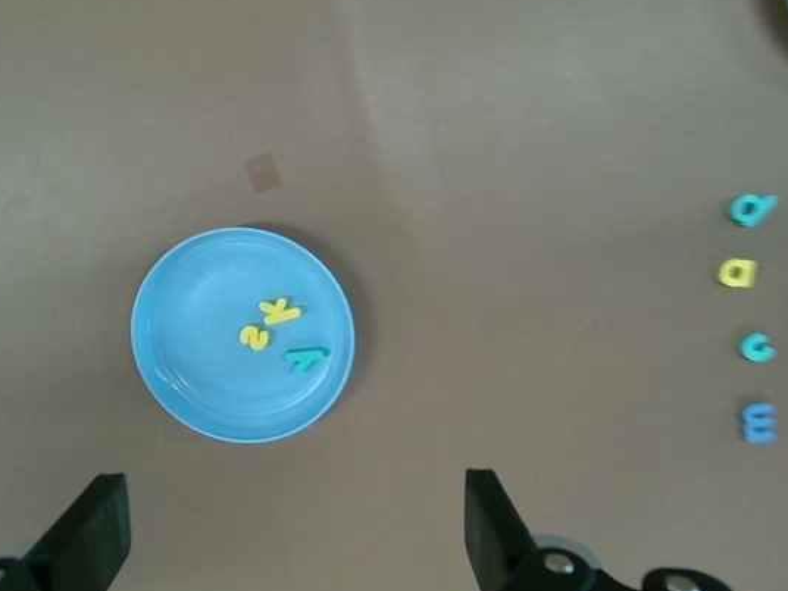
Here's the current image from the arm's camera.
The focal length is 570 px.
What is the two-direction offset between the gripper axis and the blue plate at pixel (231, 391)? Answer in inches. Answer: It's 3.4 inches left and 3.4 inches down in the gripper's frame.
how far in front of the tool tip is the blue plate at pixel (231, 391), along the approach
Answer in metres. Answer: Close to 0.360 metres.
